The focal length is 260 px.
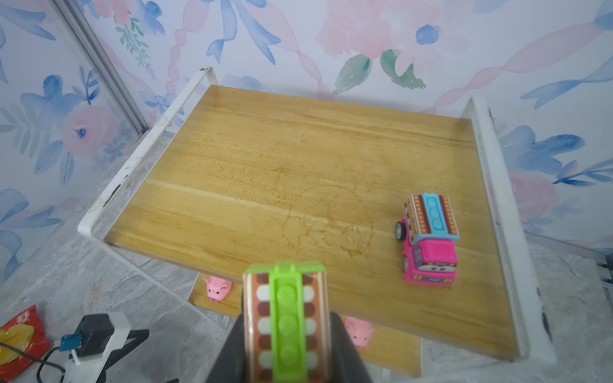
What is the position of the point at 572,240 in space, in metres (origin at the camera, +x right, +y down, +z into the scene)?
(0.547, 0.094, 0.583)

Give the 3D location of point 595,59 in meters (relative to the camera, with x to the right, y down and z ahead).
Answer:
(0.361, -0.156, 0.349)

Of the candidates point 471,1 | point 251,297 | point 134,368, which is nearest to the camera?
point 251,297

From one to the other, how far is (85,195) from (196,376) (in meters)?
0.51

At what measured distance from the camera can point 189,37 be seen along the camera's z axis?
0.50 meters

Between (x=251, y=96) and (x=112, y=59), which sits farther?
(x=112, y=59)

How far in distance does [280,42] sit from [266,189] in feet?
1.12

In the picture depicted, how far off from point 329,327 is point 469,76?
0.46 meters

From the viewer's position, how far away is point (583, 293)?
517 mm

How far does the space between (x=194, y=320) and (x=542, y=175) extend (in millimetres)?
673

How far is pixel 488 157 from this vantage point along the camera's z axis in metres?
0.21

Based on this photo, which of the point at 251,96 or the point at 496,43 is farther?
the point at 496,43

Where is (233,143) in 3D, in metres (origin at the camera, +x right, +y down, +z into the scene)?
(-0.074, -0.045, 0.251)

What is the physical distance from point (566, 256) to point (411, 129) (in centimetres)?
52.8

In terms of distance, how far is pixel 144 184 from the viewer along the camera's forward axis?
0.728ft

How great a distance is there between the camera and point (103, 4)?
0.50m

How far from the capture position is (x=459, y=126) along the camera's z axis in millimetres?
264

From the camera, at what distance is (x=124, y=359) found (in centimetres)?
43.6

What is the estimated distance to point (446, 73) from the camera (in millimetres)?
412

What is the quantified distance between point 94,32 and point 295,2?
1.694 ft

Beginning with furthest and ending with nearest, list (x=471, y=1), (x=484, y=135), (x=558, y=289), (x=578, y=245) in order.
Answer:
(x=578, y=245) → (x=558, y=289) → (x=471, y=1) → (x=484, y=135)

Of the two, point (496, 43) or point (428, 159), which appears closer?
point (428, 159)

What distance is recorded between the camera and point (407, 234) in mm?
186
